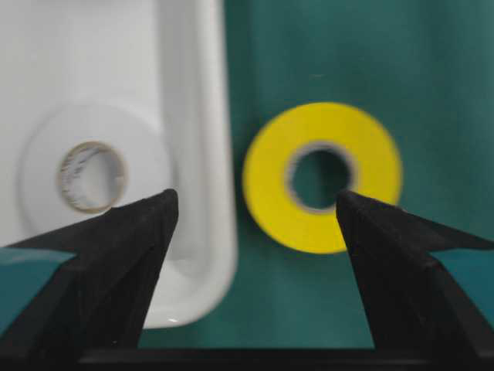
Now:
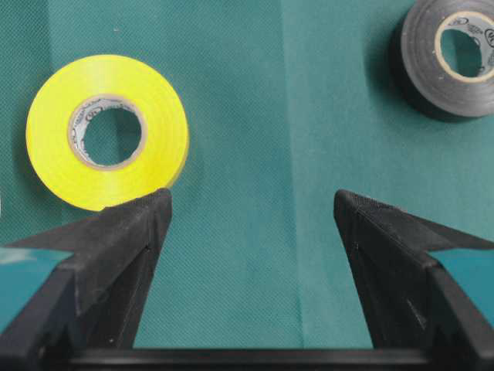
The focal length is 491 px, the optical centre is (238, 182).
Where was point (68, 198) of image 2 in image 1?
[284, 239]
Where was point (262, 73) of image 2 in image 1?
[464, 113]
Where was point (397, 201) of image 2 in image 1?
out of view
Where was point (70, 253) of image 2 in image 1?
on the gripper
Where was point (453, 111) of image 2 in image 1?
out of view
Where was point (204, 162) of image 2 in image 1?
[407, 203]
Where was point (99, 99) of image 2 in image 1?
[309, 145]
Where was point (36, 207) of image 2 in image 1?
[247, 245]
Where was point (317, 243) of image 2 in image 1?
out of view
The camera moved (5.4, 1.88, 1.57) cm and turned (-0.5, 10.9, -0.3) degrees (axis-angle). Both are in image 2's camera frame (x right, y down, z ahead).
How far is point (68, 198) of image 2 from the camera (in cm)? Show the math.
In image 1: (284, 239)
Lens distortion: small
Without the rotation = (284, 239) rotated by (0.5, -10.9, 0.3) degrees = (190, 235)
Shift in x = 190 - 68 = 122 px
Pixels from centre = 190 - 238 = -48 px
Depth = (focal length * move right - pixels from centre * move ahead) / shift = (491 * 5.4 - (-48) * 1.57) / 122 = (2651.4 - (-75.36)) / 122 = 2726.76 / 122 = 22.4 cm
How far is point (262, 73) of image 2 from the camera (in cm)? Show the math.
In image 1: (464, 113)
Lens distortion: small
Without the rotation = (464, 113) rotated by (0.5, -10.9, 0.3) degrees = (359, 114)
Shift in x = 359 - 262 = 97 px
Pixels from centre = 359 - 238 = 121 px
Depth = (focal length * move right - pixels from centre * move ahead) / shift = (491 * 5.4 - 121 * 1.57) / 97 = (2651.4 - 189.97) / 97 = 2461.43 / 97 = 25.4 cm
